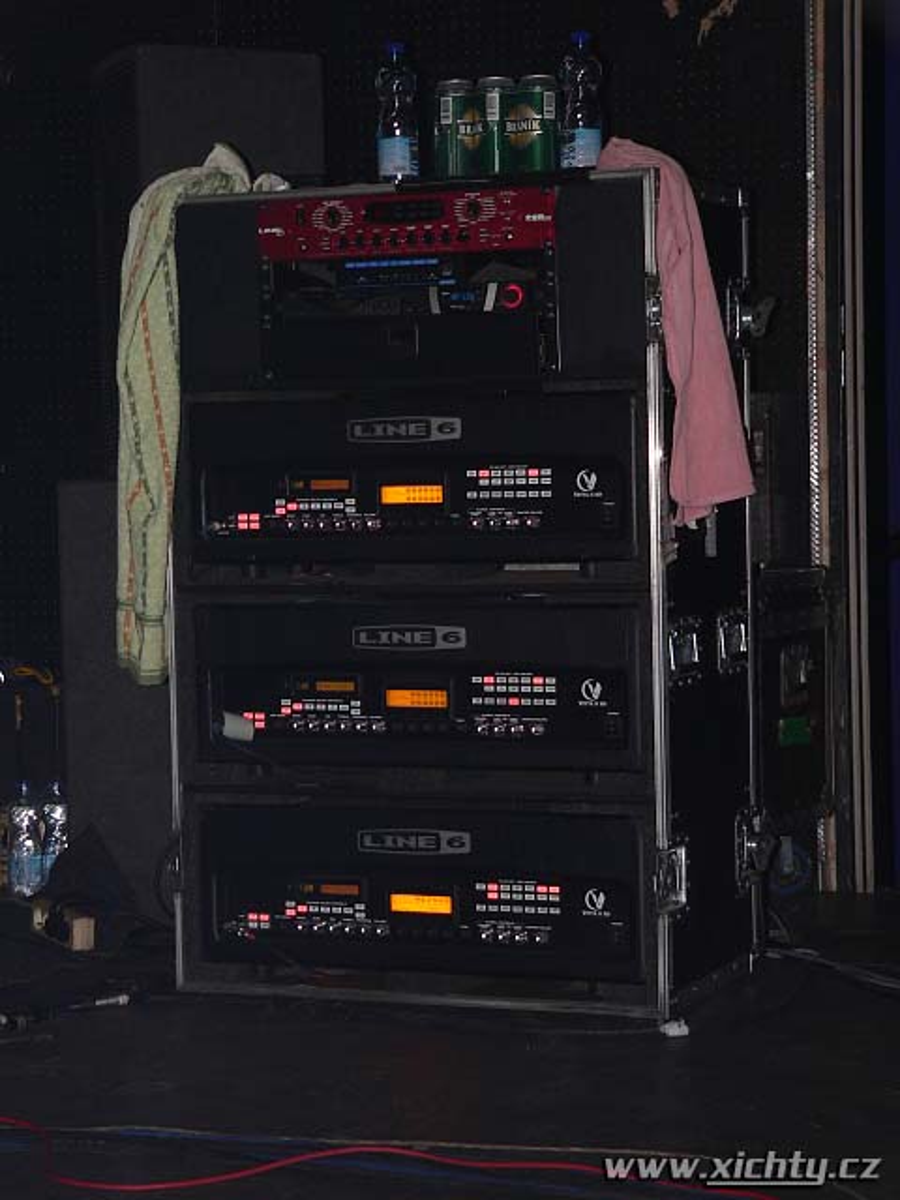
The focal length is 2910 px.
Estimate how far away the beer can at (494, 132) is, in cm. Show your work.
Endpoints: (494, 76), (494, 176)
Actual span ≈ 15.2 cm
Span in the image = 176 - 76 = 100 px
Distance = focal length × actual span / span in the image = 2910 × 15.2 / 100 = 442.3 cm
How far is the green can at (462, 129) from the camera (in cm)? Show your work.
Endpoints: (459, 79), (459, 179)
Actual span ≈ 15.1 cm
Span in the image = 179 - 79 = 100 px
Distance = focal length × actual span / span in the image = 2910 × 15.1 / 100 = 439.4 cm
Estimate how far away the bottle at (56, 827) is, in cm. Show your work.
Endpoints: (57, 782), (44, 885)
Actual span ≈ 19.8 cm
Span in the image = √((57 - 44)² + (885 - 782)²) = 104 px
Distance = focal length × actual span / span in the image = 2910 × 19.8 / 104 = 554.0 cm
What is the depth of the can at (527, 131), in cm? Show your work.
Endpoints: (531, 75), (530, 174)
Actual span ≈ 15.0 cm
Span in the image = √((531 - 530)² + (174 - 75)²) = 99 px
Distance = focal length × actual span / span in the image = 2910 × 15.0 / 99 = 440.9 cm
